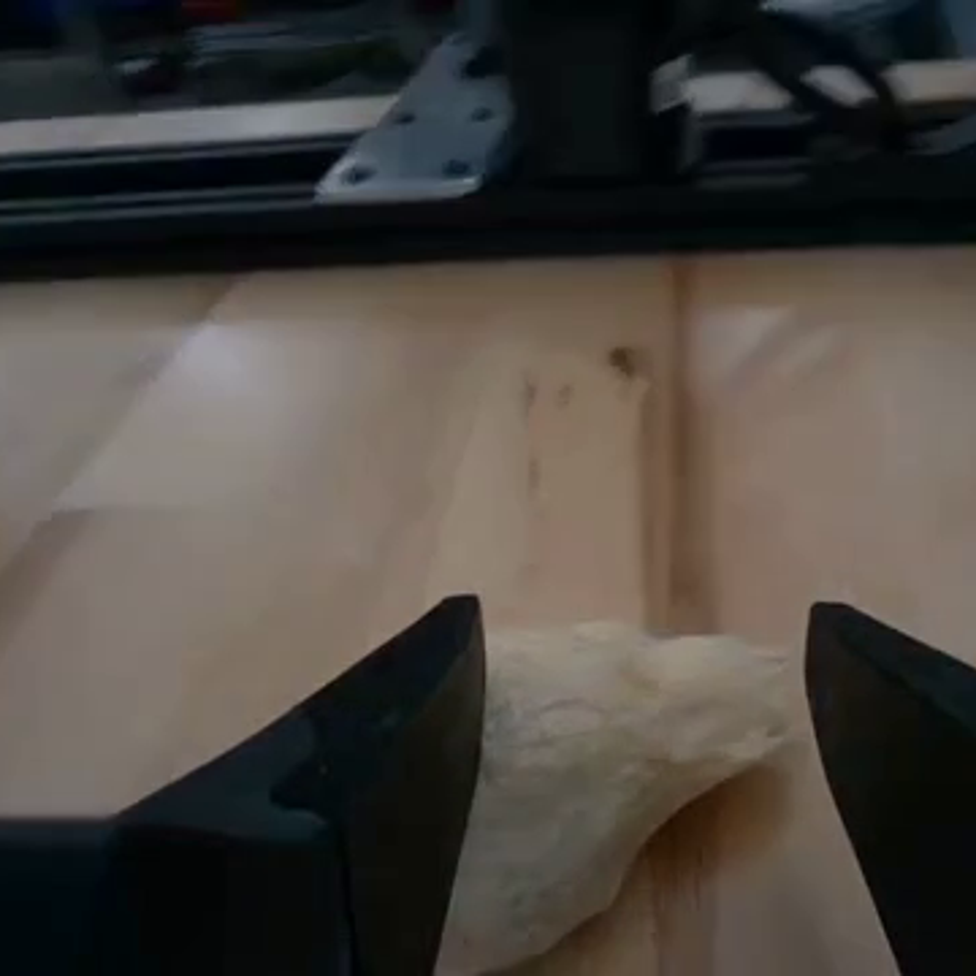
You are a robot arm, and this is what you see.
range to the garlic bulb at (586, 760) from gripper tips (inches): 0.7
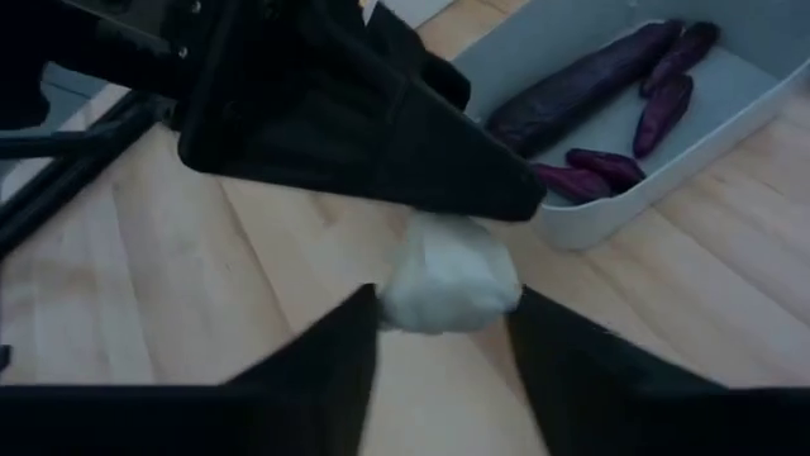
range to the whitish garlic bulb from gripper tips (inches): 0.8
